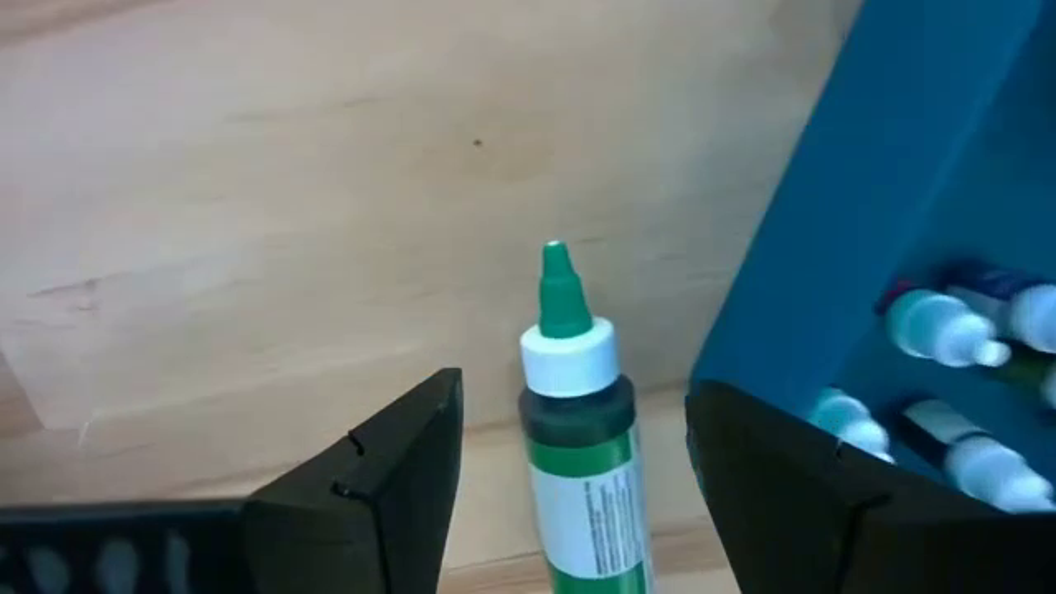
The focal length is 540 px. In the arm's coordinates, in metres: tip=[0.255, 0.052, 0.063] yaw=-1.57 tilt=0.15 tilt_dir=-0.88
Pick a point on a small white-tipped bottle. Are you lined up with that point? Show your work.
Small white-tipped bottle: pixel (941, 332)
Going straight down, the gripper lands at: (555, 339)
Offset right in the image ≈ 0.096 m
Offset up in the image ≈ 0.004 m
Image right, in the arm's axes = (cos(yaw), sin(yaw)) = (cos(-1.57), sin(-1.57)) = (0.001, -1.000)
Image up, in the arm's axes = (-sin(yaw), cos(yaw)) = (1.000, 0.001)
Move = offset right * image right + offset up * image up = 0.096 * (0.001, -1.000) + 0.004 * (1.000, 0.001) = (0.004, -0.096) m
New position = tip + move = (0.255, 0.052) + (0.004, -0.096) = (0.259, -0.044) m
Distance to move = sqrt(0.004^2 + (-0.096)^2) = 0.096 m
Lined up (within 0.02 m)? 0.096 >= 0.02, so no
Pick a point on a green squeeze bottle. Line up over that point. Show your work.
Green squeeze bottle: pixel (578, 396)
Going straight down, the gripper lands at: (555, 339)
Offset right in the image ≈ 0.005 m
Offset up in the image ≈ -0.016 m
Image right, in the arm's axes = (cos(yaw), sin(yaw)) = (cos(-1.57), sin(-1.57)) = (0.001, -1.000)
Image up, in the arm's axes = (-sin(yaw), cos(yaw)) = (1.000, 0.001)
Move = offset right * image right + offset up * image up = 0.005 * (0.001, -1.000) + (-0.016) * (1.000, 0.001) = (-0.016, -0.005) m
New position = tip + move = (0.255, 0.052) + (-0.016, -0.005) = (0.239, 0.047) m
Distance to move = sqrt((-0.016)^2 + (-0.005)^2) = 0.017 m
Lined up before moving (within 0.02 m)? 0.017 < 0.02, so yes
